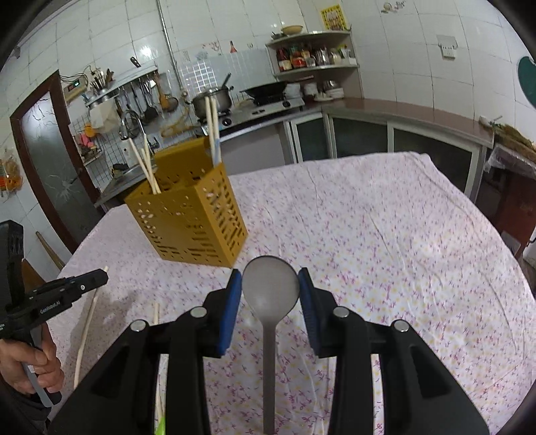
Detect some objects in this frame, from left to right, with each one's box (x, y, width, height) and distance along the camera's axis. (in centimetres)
- metal faucet: [119, 109, 26, 32]; 93.3 cm
- yellow utensil holder: [125, 138, 122, 129]; 24.2 cm
- metal cooking pot: [191, 86, 42, 33]; 110.2 cm
- gas stove: [199, 98, 106, 38]; 111.9 cm
- wooden chopstick: [211, 97, 10, 69]; 26.1 cm
- black frying pan: [241, 81, 46, 18]; 121.1 cm
- metal cooking pot: [322, 80, 19, 12]; 152.0 cm

